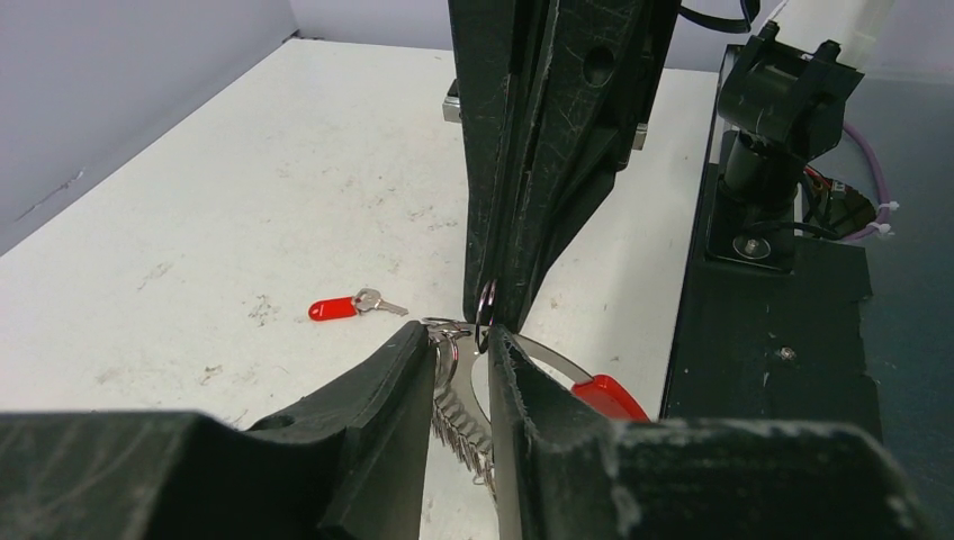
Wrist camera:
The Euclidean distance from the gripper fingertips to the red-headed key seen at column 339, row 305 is 31 cm.
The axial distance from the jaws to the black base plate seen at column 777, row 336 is 12 cm.
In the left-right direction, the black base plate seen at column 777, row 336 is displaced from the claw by 24 cm right.
